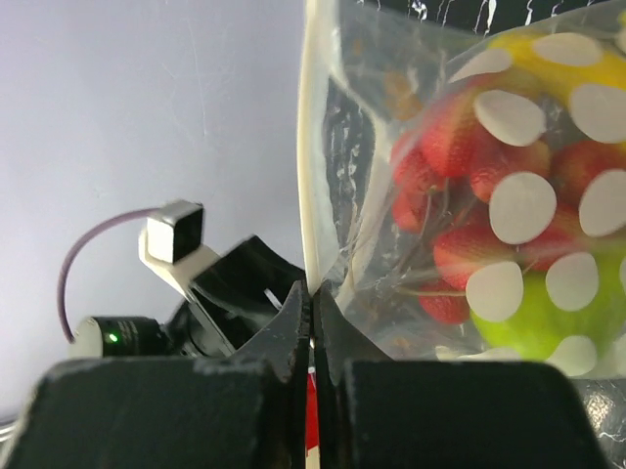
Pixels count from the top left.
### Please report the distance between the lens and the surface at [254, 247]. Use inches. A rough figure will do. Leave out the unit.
13

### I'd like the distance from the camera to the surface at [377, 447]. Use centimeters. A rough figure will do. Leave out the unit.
3

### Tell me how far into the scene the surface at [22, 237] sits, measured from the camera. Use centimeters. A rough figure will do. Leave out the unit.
64

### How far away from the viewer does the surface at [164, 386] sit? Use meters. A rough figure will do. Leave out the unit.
0.03

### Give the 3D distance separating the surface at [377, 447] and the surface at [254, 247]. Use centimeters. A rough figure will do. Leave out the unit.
31

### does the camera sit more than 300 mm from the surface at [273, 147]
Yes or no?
Yes

